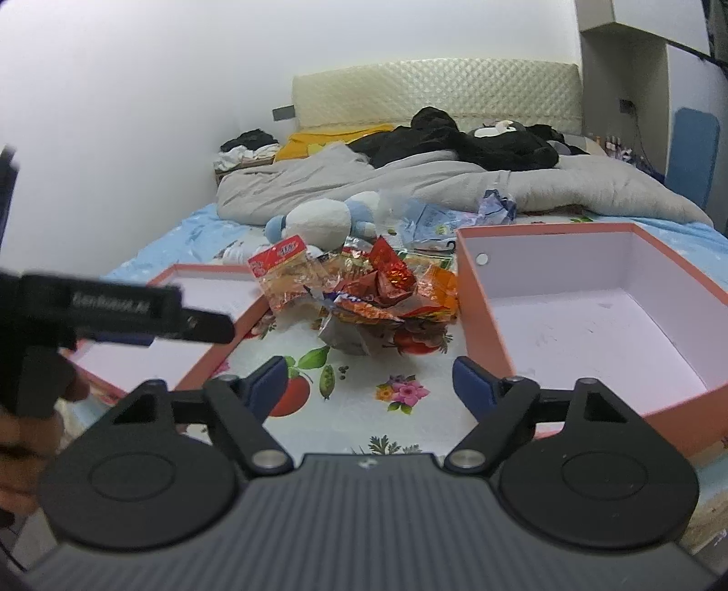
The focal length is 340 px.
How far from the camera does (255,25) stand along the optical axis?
5.799ft

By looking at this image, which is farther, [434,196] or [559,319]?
[434,196]

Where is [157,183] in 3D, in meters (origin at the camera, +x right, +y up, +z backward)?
(-1.106, 0.516, -1.458)

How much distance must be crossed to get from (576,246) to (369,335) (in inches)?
13.30

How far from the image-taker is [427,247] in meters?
0.644

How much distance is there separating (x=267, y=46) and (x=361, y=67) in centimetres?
72.6

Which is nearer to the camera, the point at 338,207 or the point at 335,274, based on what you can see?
the point at 335,274

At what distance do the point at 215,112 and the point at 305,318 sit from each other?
1.999m

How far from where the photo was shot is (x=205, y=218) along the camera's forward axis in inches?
42.24

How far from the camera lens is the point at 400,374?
38.4 cm

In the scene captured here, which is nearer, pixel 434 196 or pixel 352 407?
pixel 352 407

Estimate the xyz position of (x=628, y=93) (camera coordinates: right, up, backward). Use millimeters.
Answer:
(1658, 1207, -1423)

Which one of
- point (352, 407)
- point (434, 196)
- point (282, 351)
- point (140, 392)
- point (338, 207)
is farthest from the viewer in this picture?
point (434, 196)

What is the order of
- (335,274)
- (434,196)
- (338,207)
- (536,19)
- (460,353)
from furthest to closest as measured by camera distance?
(536,19)
(434,196)
(338,207)
(335,274)
(460,353)

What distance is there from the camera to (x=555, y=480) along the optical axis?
4.5 centimetres

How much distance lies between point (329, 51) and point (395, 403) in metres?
2.217

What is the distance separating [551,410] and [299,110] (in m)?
2.294

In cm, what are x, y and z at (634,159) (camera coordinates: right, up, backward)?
(159.5, 73.9, -147.3)

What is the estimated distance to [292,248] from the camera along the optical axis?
0.584 metres

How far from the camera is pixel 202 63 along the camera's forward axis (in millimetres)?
1621

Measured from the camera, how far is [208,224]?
1.005m

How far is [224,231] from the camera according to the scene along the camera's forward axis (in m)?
0.920

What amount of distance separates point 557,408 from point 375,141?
1.308m
